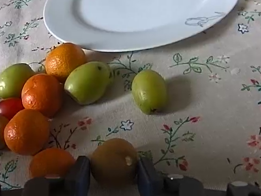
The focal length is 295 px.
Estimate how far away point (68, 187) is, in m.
0.10
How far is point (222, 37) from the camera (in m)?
0.23
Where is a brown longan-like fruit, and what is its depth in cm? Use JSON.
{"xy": [114, 162], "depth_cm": 13.6}
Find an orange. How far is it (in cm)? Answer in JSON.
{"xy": [51, 162], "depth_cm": 15.0}
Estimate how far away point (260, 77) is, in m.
0.19
